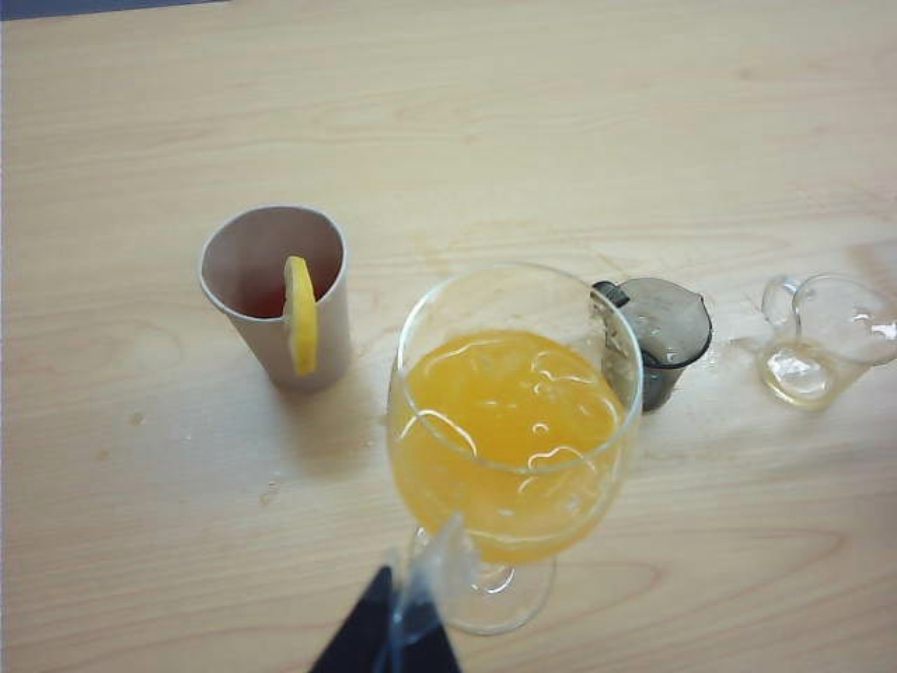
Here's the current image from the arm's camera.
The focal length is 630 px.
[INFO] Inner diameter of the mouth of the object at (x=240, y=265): 6.8 cm
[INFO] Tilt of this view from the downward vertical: 33 degrees
